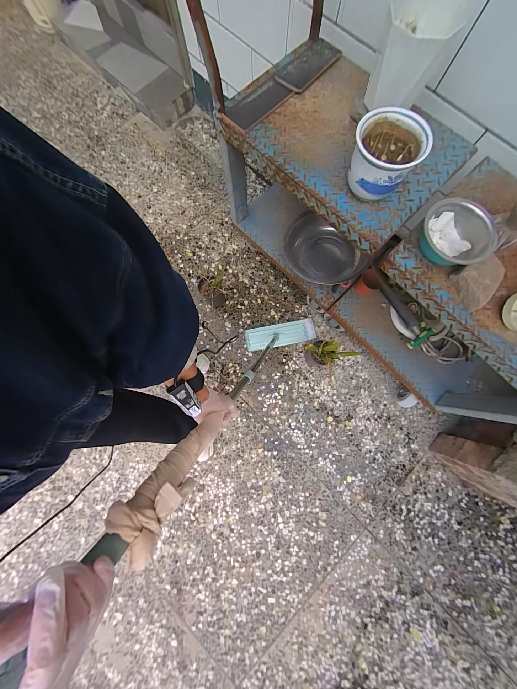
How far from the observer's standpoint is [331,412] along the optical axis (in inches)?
46.79

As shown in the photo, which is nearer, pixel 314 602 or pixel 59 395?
pixel 59 395

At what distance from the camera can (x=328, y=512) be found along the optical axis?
43.42 inches

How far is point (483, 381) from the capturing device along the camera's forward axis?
118.3 cm

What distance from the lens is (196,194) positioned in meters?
1.38

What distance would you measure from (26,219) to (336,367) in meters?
1.24

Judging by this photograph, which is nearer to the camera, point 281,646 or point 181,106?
point 281,646

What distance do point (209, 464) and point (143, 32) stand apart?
2386 mm

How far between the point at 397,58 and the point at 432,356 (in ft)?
3.12

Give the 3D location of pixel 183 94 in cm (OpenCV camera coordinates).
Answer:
(-46.4, -154.3, 140.1)

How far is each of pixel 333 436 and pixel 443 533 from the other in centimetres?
65.2

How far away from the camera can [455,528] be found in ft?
3.54

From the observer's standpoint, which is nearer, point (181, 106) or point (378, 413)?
point (378, 413)

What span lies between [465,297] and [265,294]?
0.89 m

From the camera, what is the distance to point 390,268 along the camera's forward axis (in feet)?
1.99

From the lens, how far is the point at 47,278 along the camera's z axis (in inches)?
6.00

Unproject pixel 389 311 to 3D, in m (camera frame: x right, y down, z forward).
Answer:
(0.608, -0.151, 1.056)

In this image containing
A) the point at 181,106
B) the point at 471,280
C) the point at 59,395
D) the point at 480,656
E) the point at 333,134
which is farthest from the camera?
the point at 181,106

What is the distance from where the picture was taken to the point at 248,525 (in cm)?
109.5

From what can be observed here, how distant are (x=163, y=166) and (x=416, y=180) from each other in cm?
144.0

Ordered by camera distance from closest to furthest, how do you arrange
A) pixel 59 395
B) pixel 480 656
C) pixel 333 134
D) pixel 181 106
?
pixel 59 395, pixel 333 134, pixel 480 656, pixel 181 106

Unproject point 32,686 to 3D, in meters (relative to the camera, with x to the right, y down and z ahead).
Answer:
(-0.153, 0.233, 0.154)

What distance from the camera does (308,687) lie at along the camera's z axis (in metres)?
0.97
